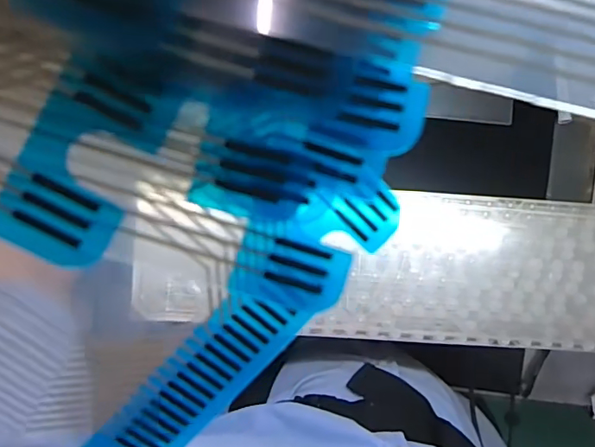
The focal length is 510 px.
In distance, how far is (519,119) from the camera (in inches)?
26.73

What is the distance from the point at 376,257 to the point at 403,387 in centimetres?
11.9

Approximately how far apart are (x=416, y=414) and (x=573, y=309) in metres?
0.168

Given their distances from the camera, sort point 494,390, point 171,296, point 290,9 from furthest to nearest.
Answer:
1. point 494,390
2. point 171,296
3. point 290,9

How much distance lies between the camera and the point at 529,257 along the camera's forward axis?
42.9 centimetres

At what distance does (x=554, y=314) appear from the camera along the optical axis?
1.406 ft

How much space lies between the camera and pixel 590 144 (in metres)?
0.683

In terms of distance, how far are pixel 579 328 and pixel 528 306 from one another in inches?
2.00

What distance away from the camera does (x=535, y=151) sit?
0.683 m

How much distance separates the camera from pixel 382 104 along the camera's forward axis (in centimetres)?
12.0

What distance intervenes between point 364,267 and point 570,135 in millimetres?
431

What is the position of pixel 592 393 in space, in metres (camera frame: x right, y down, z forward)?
(0.401, 0.230, 0.646)

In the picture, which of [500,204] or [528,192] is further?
[528,192]

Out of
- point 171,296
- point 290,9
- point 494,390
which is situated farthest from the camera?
point 494,390

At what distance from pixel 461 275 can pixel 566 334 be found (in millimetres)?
109

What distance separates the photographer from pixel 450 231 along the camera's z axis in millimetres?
438

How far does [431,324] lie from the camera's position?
0.427 meters

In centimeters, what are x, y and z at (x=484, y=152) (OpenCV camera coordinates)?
(25.4, -9.6, 68.4)

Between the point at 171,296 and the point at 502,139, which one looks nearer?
the point at 171,296

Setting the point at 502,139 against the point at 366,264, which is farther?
the point at 502,139

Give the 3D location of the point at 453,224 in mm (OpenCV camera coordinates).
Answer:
(137, 1, 440)

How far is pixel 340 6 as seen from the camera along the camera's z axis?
0.079 m

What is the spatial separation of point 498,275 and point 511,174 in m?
0.302
